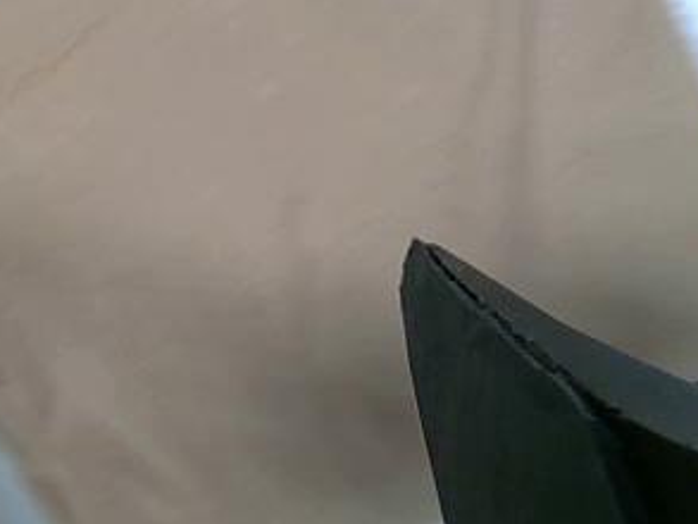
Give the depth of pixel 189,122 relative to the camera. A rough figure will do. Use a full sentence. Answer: The estimated depth of pixel 189,122 from the camera is 28 cm.
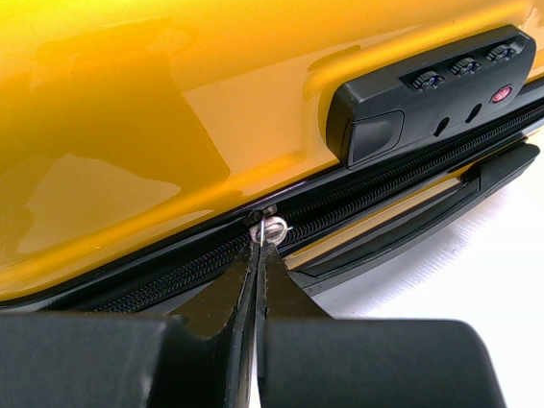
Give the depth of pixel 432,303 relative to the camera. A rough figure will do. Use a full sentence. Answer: The estimated depth of pixel 432,303 from the camera is 26 cm.
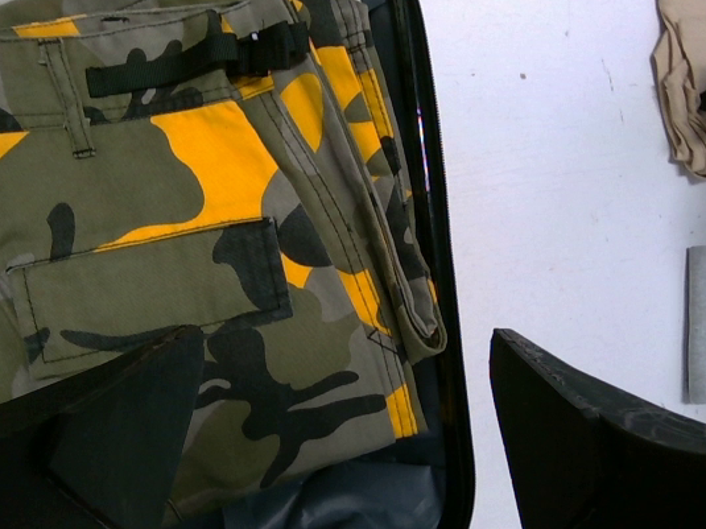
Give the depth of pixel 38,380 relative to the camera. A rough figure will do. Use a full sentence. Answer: The estimated depth of pixel 38,380 from the camera is 25 cm.
